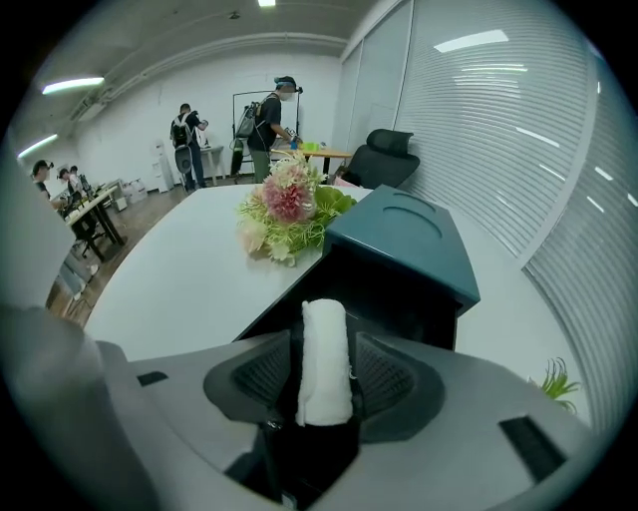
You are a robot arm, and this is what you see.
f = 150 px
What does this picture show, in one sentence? A fisheye view of a gripper holding a white roll near a teal box and some flowers on a white table, with people working in the room beyond.
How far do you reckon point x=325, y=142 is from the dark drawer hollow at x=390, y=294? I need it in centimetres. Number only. 352.8
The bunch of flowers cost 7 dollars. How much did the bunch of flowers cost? The bunch of flowers cost 7 dollars.
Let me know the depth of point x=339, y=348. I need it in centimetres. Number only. 9.3
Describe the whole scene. A gripper holds a white, soft-looking roll above a white table, in front of a dark teal box with a black hollow. A bunch of pink, cream and green flowers lies beside the box, with a black office chair behind. Several people are standing or working at tables in the background of the white-walled room.
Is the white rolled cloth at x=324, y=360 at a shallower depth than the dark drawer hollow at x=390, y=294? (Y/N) Y
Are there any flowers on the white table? Yes, there are.
